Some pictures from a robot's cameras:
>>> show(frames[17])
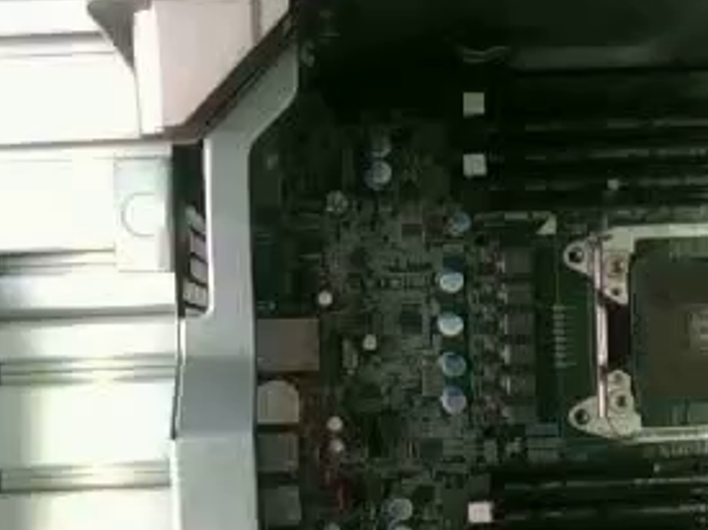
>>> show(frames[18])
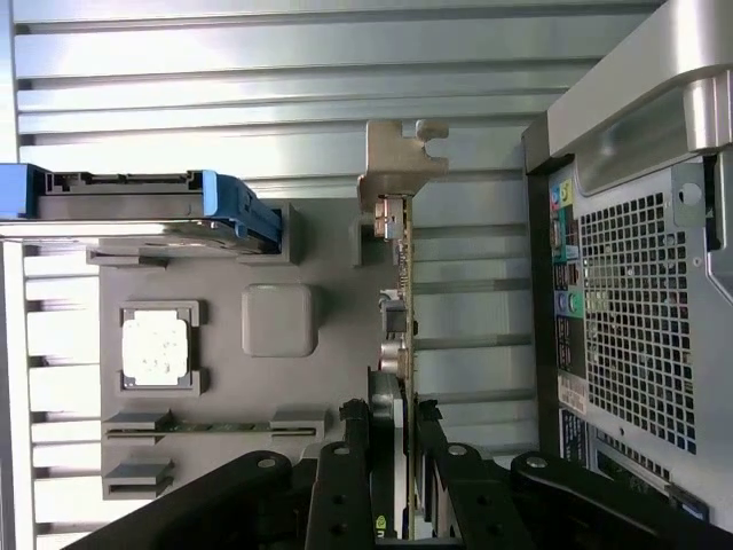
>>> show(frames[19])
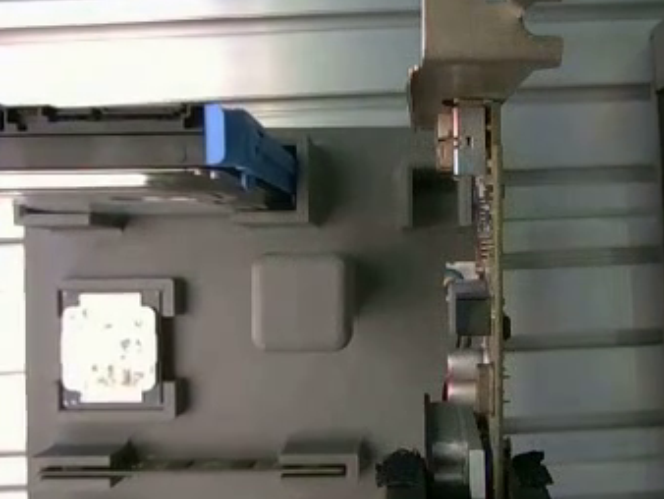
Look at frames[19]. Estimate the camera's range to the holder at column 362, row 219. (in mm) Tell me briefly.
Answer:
371 millimeters or so.
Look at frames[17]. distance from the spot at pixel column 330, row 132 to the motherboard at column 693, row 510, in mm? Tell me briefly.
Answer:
Roughly 184 millimeters in a straight line.
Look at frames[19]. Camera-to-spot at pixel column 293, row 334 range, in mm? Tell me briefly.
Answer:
Approximately 232 millimeters.
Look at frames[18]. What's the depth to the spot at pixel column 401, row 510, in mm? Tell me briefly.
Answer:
Approximately 133 millimeters.
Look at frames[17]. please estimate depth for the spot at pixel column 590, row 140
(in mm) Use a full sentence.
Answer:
The spot at pixel column 590, row 140 sits about 357 millimeters away.
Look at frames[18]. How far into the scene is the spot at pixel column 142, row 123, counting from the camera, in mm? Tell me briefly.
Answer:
The depth is 326 millimeters.
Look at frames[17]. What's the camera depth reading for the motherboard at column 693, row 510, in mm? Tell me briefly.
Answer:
348 millimeters from the camera.
